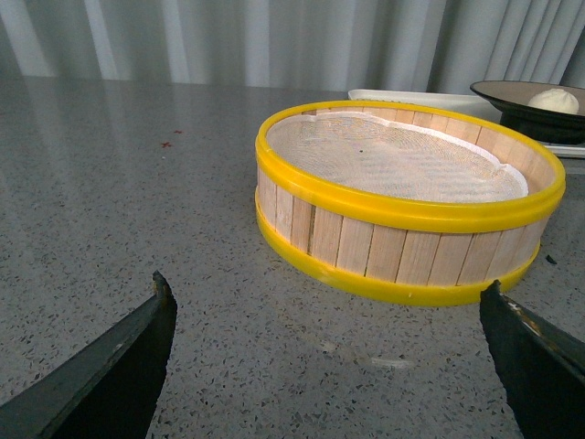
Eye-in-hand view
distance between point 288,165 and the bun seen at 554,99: 387mm.
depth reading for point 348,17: 644mm.
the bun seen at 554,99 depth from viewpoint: 420mm.
